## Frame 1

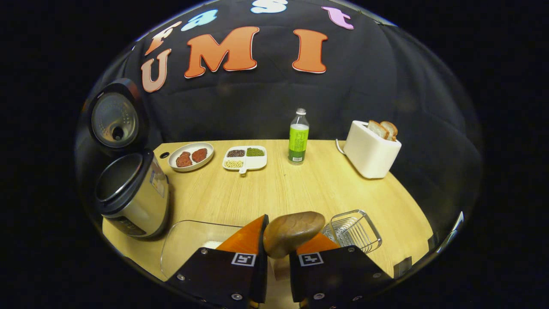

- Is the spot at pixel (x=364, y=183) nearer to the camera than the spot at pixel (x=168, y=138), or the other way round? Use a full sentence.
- Of the spot at pixel (x=168, y=138) and the spot at pixel (x=364, y=183), the camera is closer to the spot at pixel (x=364, y=183).
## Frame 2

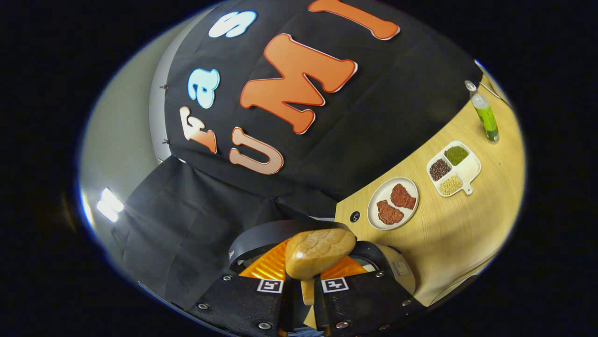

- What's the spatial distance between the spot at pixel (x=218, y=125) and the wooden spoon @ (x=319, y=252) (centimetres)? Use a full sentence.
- Taking depth into account, the spot at pixel (x=218, y=125) and the wooden spoon @ (x=319, y=252) are 73 centimeters apart.
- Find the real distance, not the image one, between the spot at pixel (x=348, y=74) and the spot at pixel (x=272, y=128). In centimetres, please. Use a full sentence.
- Going straight from the spot at pixel (x=348, y=74) to the spot at pixel (x=272, y=128) covers 37 centimeters.
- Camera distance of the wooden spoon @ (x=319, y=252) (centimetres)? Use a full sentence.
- The photo places the wooden spoon @ (x=319, y=252) at a depth of 8 centimeters.
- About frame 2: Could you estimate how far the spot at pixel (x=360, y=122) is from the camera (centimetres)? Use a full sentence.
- Judging by eye, the spot at pixel (x=360, y=122) is 48 centimeters from the camera.
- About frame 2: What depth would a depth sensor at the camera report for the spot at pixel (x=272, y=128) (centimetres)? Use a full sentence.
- From the lens, the spot at pixel (x=272, y=128) is about 57 centimeters away.
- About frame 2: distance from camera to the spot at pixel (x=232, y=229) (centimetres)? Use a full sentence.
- Seen from the camera, the spot at pixel (x=232, y=229) lies at a depth of 83 centimeters.
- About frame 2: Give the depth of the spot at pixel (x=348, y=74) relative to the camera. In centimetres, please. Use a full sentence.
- The spot at pixel (x=348, y=74) has a depth from the camera of 36 centimeters.
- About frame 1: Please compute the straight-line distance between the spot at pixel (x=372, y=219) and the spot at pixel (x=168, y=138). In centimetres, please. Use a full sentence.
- The distance from the spot at pixel (x=372, y=219) to the spot at pixel (x=168, y=138) is 105 centimeters.
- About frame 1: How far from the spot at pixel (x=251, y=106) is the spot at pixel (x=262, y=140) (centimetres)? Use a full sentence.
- The vector from the spot at pixel (x=262, y=140) to the spot at pixel (x=251, y=106) has a length of 20 centimeters.
